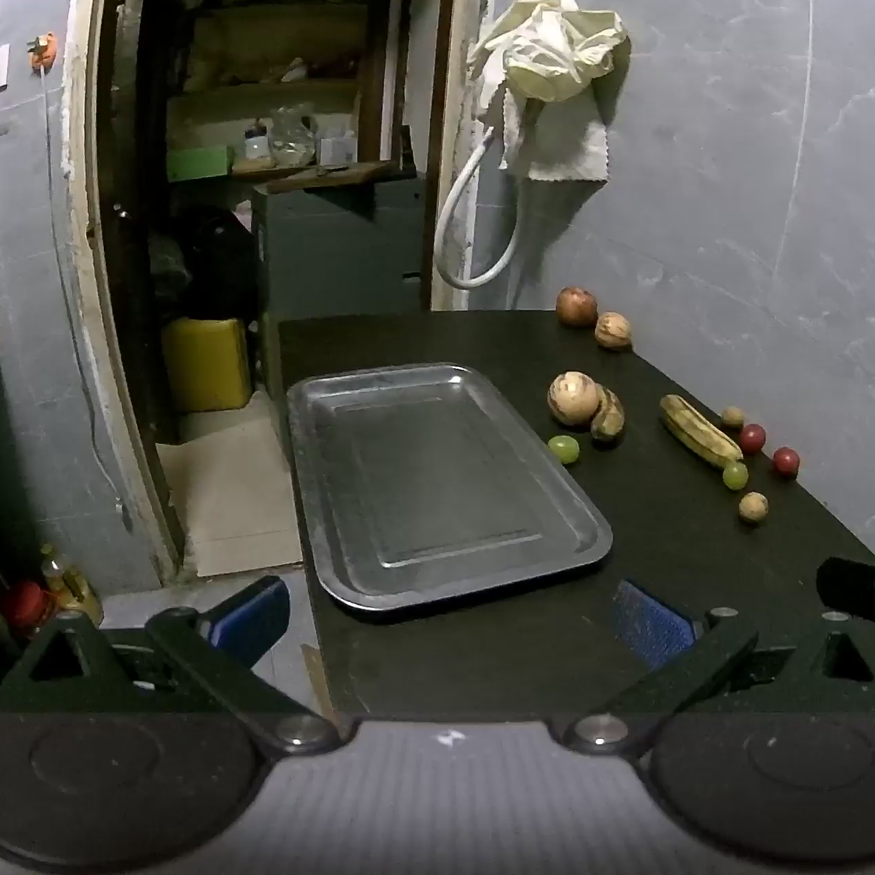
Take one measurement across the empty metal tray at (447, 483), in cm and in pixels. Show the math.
True span: about 20.5 cm
Edge pixels: (300, 503), (556, 460)
Span in the image = sqrt((556 - 300)^2 + (503 - 460)^2) = 260 px
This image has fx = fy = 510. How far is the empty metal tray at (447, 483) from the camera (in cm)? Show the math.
Depth = focal length * true span / span in the image = 510 * 20.5 / 260 = 40.2 cm
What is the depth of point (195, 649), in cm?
7.4
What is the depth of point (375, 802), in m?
0.044
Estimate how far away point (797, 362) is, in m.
0.436
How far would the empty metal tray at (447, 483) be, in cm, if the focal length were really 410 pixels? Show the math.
Depth = focal length * true span / span in the image = 410 * 20.5 / 260 = 32.3 cm
